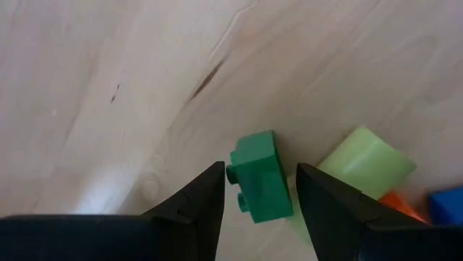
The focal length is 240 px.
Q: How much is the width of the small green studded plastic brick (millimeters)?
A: 20 millimeters
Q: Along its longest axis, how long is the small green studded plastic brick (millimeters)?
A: 43 millimeters
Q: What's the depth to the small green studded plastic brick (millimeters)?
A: 104 millimeters
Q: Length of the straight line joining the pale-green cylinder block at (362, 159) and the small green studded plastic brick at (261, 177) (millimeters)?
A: 48 millimeters
